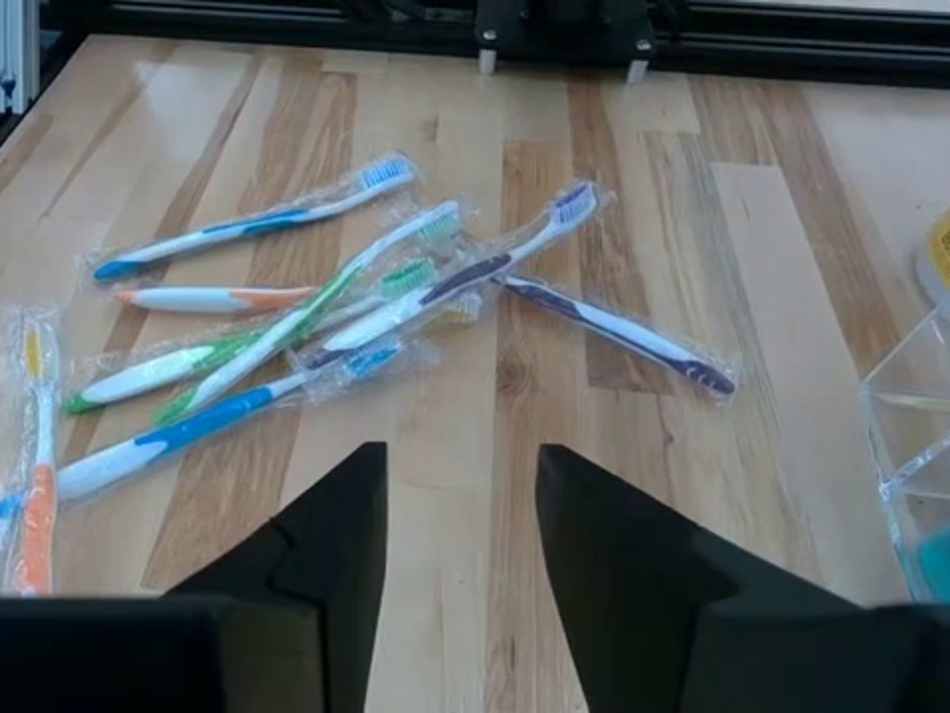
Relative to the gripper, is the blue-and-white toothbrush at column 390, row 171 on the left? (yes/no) Yes
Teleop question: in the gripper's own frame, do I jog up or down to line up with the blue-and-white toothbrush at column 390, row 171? up
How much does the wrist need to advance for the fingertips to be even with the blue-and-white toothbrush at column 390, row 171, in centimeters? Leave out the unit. 29.5
